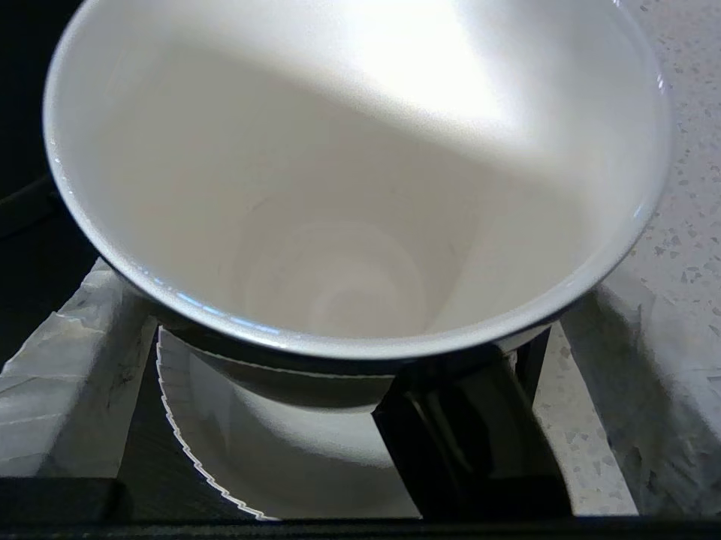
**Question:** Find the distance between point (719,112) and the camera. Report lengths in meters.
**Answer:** 0.208 meters

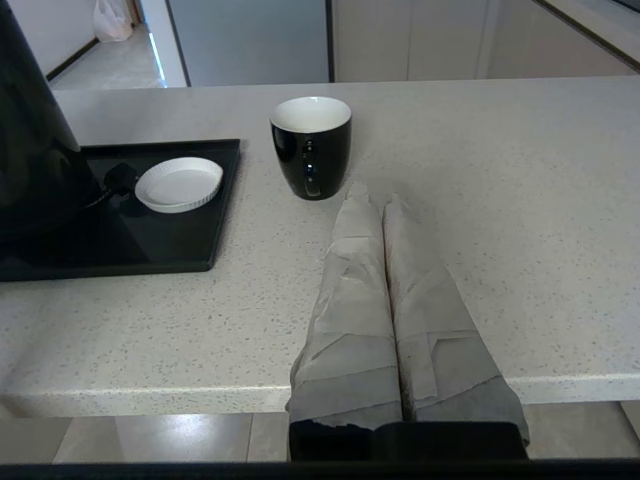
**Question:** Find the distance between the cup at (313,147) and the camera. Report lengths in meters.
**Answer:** 0.439 meters

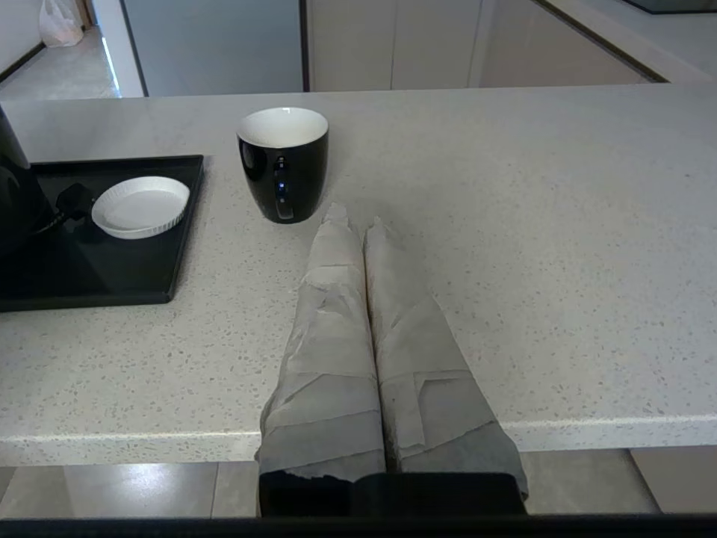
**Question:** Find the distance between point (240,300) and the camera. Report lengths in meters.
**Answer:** 0.411 meters

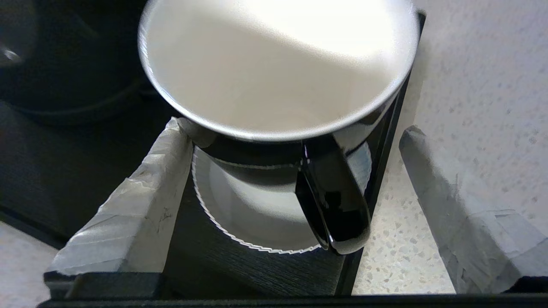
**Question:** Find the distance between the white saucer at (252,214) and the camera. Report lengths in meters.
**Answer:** 0.159 meters

